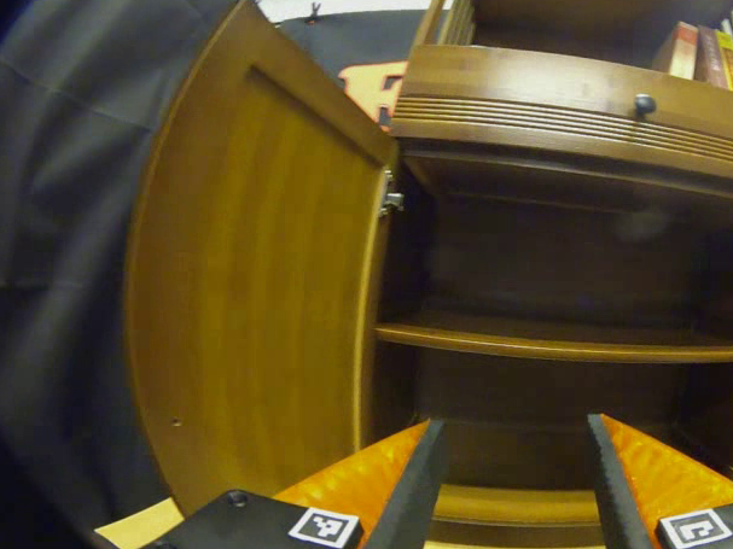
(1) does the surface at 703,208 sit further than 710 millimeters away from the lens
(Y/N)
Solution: N
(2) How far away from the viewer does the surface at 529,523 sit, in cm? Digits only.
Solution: 40.0
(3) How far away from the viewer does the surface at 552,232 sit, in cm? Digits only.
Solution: 65.4
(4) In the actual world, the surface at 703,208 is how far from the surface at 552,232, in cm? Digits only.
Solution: 30.7
